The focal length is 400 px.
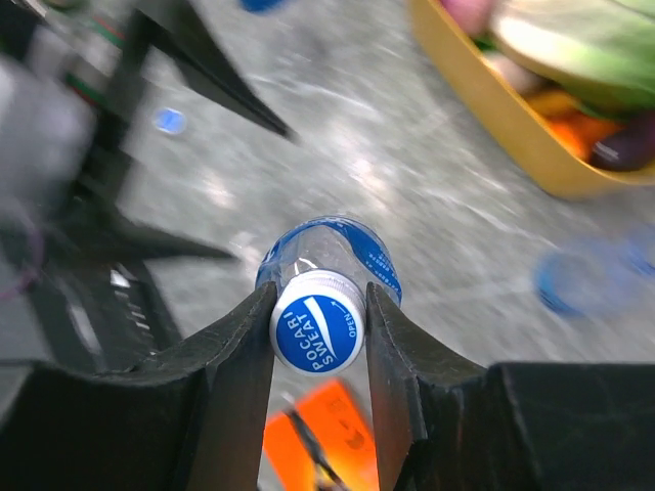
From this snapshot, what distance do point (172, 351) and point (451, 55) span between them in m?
0.371

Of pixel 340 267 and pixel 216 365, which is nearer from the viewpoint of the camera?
pixel 216 365

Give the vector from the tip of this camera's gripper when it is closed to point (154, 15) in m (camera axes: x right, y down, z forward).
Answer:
(-0.070, -0.113, 0.017)

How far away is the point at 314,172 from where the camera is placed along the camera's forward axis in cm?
44.7

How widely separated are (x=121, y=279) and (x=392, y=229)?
31.7 centimetres

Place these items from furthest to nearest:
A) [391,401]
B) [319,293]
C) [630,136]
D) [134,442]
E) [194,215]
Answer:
[194,215] → [630,136] → [319,293] → [391,401] → [134,442]

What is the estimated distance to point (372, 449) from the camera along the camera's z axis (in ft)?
1.248

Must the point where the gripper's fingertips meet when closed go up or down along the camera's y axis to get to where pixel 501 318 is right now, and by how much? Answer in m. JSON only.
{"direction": "down", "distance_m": 0.057}

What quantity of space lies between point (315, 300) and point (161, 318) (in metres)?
0.390

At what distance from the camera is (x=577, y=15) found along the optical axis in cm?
28.3

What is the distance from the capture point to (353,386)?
0.412 metres

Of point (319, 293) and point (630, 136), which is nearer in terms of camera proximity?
point (319, 293)

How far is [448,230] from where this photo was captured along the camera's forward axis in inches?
16.46

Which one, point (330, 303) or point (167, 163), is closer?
point (330, 303)

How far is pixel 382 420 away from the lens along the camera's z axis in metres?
0.086

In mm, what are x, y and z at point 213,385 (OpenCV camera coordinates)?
(-22, 25, 72)

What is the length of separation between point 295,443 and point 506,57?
1.328 ft

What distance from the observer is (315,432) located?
0.390 meters

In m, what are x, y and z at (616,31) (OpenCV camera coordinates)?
(0.195, -0.147, 0.276)

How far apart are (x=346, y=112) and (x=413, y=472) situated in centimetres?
42.7

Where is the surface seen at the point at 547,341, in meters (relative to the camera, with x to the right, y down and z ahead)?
(0.207, 0.096, 0.391)

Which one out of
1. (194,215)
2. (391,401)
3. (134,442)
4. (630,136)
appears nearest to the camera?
(134,442)

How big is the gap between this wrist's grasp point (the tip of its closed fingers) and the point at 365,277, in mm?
26

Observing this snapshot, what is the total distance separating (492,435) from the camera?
0.113ft

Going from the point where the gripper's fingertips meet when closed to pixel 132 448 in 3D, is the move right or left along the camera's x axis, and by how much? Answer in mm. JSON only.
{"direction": "left", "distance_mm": 21}

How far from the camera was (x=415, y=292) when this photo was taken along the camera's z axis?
0.415 meters

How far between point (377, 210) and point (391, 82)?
0.146m
